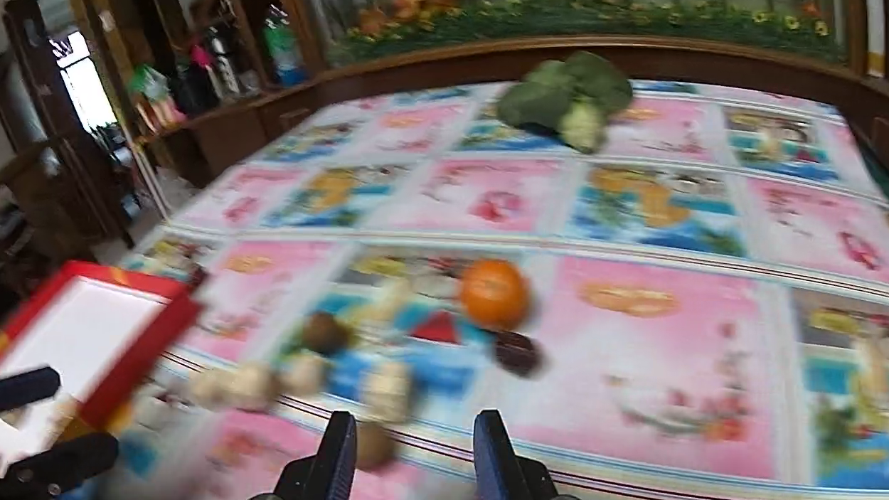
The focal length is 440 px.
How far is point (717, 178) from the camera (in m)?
0.285
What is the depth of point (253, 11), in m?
1.288
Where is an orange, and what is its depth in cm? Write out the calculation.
Pixel: (493, 290)
Edge pixels: (459, 294), (529, 294)
Size in the image = 529 - 459 = 70 px
Physical size ≈ 3.4 cm
Depth = focal length · physical size / size in the image = 440 · 3.4 / 70 = 21.4 cm
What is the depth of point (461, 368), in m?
0.213
